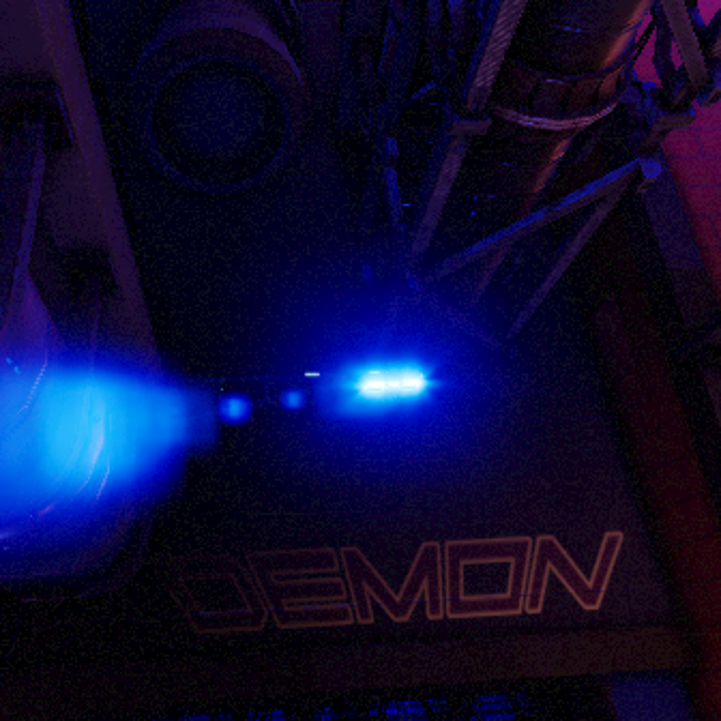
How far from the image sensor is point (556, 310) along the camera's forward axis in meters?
11.7

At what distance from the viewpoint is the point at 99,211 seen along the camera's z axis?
448 cm

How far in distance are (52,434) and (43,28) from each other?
248 centimetres

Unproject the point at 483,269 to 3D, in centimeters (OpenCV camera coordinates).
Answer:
(152, -115, 928)

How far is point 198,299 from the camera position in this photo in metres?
10.8

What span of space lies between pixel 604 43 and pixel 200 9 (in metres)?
6.32

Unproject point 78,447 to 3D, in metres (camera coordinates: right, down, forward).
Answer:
(-1.91, 0.59, 4.38)

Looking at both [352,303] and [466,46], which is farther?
[352,303]

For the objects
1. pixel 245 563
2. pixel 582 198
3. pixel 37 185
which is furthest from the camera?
pixel 245 563

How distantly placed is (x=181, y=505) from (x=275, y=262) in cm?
441

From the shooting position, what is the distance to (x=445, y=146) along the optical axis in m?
7.02

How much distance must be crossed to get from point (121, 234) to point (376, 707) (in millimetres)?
9813

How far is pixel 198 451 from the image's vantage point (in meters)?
9.45

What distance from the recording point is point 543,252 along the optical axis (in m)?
12.3

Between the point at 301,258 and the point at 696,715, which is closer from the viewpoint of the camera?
the point at 696,715

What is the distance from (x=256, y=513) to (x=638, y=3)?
22.4ft

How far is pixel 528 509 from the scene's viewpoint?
9.76 metres

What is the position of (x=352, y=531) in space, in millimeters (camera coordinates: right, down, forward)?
(-149, 2319, 9205)

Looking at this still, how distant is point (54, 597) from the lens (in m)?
6.97

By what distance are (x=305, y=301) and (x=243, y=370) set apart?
162cm

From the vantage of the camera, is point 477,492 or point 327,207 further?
point 327,207

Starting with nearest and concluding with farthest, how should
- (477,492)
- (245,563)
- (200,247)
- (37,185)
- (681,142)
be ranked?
(37,185) < (245,563) < (477,492) < (681,142) < (200,247)

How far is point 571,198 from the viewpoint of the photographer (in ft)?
25.3
